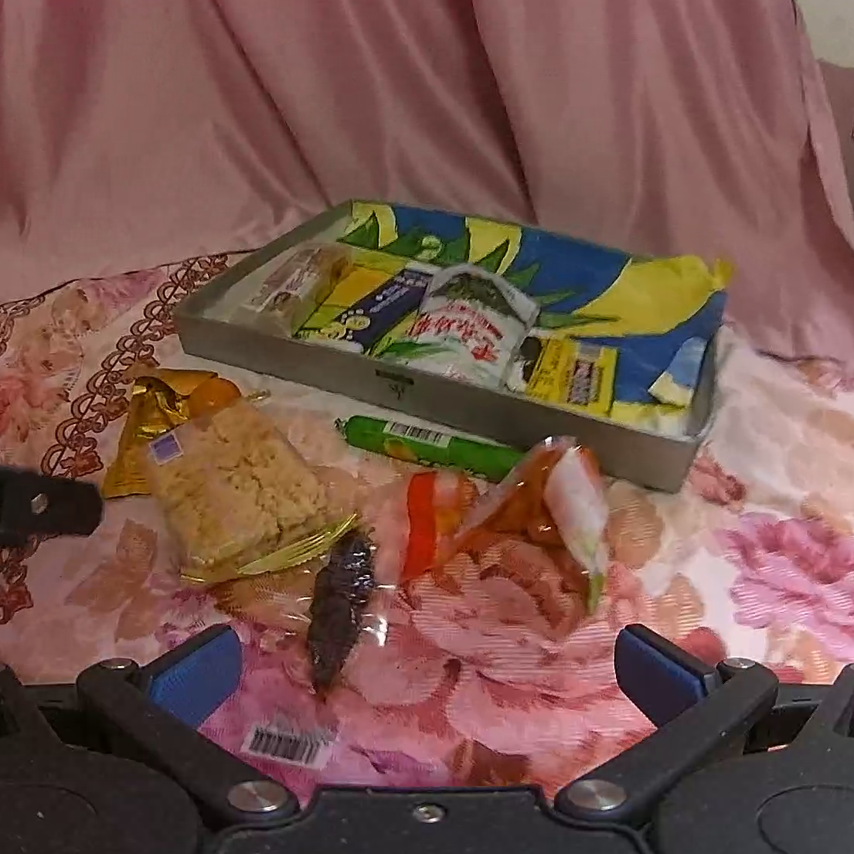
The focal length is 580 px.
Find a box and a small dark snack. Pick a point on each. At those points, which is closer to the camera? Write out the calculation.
Box: pixel (654, 461), depth ≈ 27.6 cm
Small dark snack: pixel (345, 583), depth ≈ 24.8 cm
Depths: 24.8 < 27.6
Answer: small dark snack
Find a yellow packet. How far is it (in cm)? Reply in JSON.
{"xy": [165, 399], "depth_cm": 32.2}
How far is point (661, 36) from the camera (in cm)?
38.4
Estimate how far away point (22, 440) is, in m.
0.309
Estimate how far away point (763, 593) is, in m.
0.250
